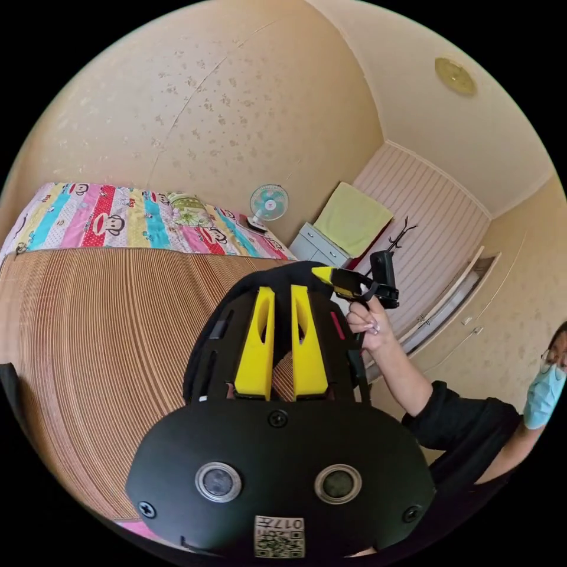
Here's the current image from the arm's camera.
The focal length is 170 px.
Please tell me the depth of the surface at (203, 240) as seen from the camera. (Unit: metres) Leave out the unit.
0.94

Range to the surface at (354, 215)? (Unit: metres) Leave out the unit.
2.25

What distance is the surface at (309, 206) from the camera at? (Unit: metres) Leave out the unit.
2.35

